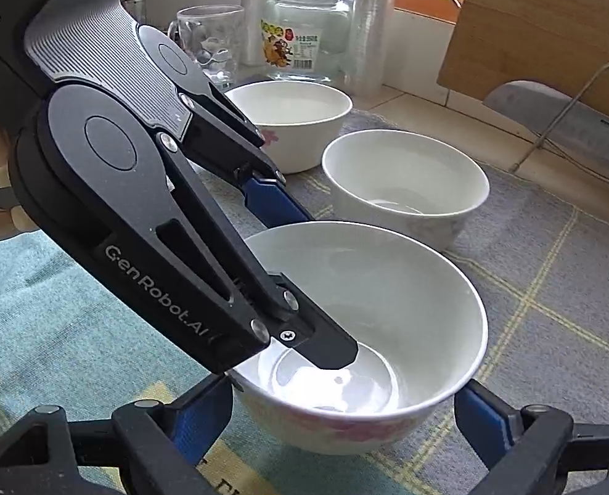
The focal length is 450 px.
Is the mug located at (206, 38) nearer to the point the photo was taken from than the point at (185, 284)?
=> No.
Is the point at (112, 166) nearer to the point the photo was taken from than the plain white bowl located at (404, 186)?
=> Yes.
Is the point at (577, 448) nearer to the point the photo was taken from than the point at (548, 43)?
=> Yes.
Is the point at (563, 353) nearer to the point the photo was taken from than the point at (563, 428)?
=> No.
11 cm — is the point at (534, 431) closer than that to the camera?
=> Yes.
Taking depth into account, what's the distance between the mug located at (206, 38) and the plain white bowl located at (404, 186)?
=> 30.4 cm.
